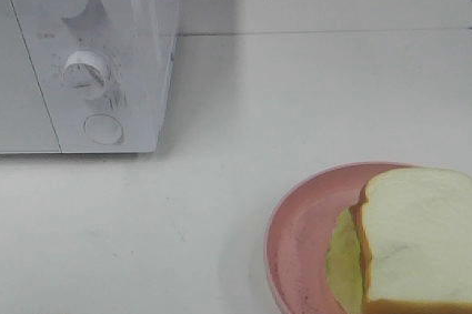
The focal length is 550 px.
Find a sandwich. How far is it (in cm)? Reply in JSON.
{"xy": [419, 250], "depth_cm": 40.0}
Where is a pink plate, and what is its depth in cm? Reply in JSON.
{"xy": [302, 222], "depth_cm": 47.7}
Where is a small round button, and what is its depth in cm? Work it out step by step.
Location: (102, 128)
Edges: (84, 129), (122, 129)
Size in pixels = 122 - 84 = 38 px
Physical size ≈ 3.6 cm
Distance from the camera = focal length * physical size / size in pixels = 550 * 3.6 / 38 = 52.1 cm
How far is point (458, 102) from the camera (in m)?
0.602
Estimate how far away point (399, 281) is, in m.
0.383
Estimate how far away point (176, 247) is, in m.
0.478
